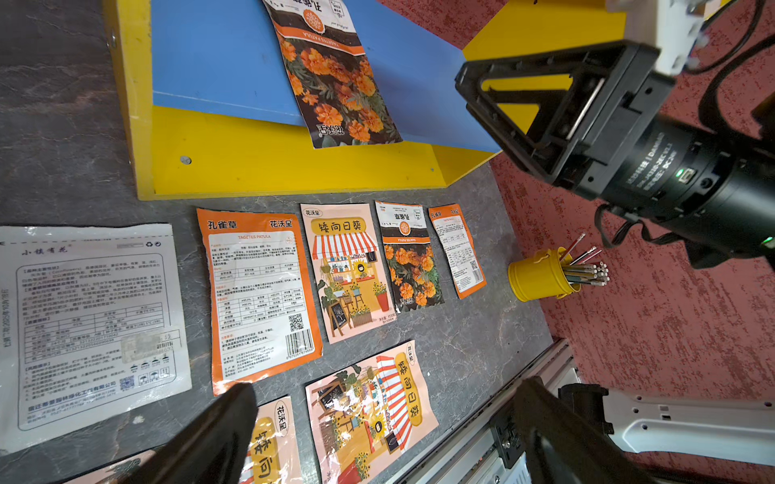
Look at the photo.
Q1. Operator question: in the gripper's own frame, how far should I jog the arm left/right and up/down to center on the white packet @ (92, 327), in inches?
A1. Shift 9.0 in left and 2.6 in down.

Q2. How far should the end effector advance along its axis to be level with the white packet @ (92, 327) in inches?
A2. 3.9 in forward.

